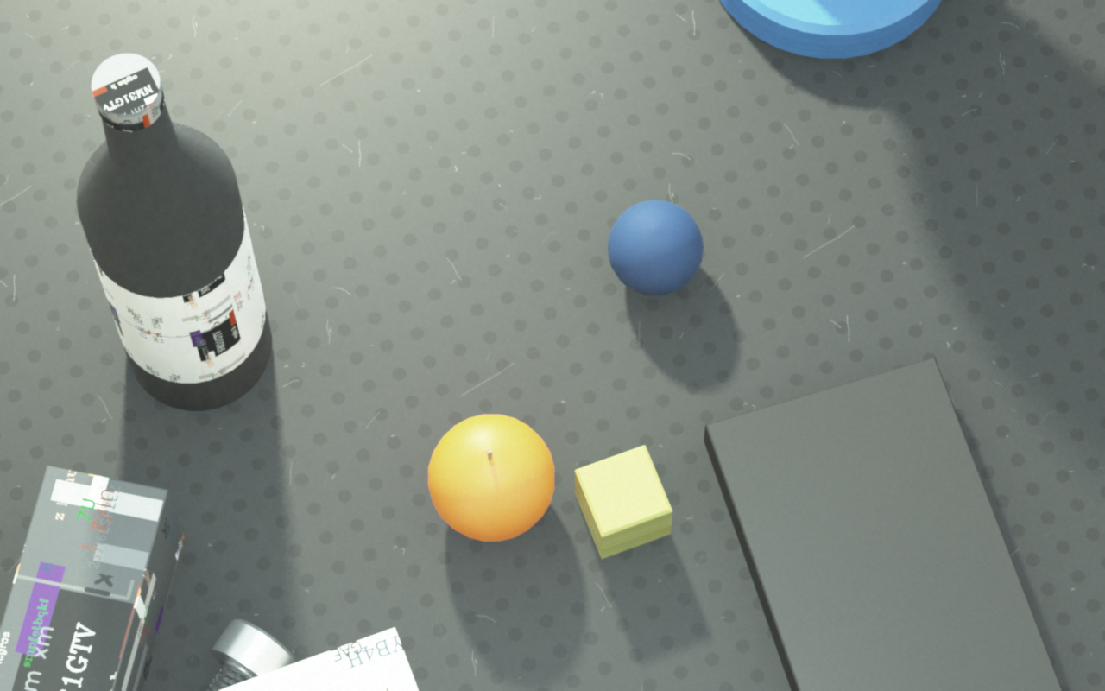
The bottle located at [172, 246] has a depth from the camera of 4.9 feet.
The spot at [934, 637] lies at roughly 5.3 feet from the camera.
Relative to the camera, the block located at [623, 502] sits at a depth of 5.3 feet.
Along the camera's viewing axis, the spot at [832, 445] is 5.4 feet out.
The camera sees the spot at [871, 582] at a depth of 5.3 feet.
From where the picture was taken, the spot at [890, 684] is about 5.3 feet away.
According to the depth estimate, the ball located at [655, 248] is 5.5 feet from the camera.
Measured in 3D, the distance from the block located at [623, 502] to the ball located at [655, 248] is 0.4 feet.
